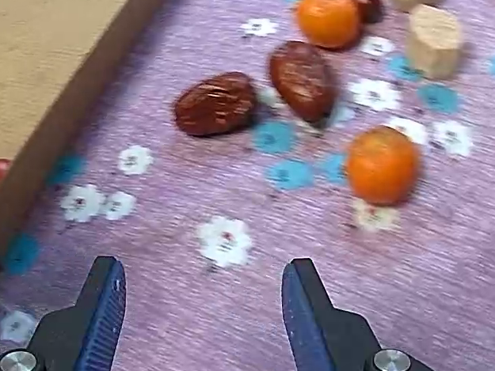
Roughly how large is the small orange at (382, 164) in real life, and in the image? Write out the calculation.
Actual size ≈ 3.2 cm
Edge pixels: (382, 127), (382, 205)
Apparent size = 205 - 127 = 78 px
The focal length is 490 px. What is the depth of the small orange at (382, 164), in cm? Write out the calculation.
Depth = focal length * actual size / apparent size = 490 * 3.2 / 78 = 20.1 cm
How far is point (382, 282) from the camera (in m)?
0.179
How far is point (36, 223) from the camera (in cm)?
25.1
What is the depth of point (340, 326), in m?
0.089
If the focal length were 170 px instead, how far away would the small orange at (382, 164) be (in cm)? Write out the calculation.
Depth = focal length * actual size / apparent size = 170 * 3.2 / 78 = 7.0 cm
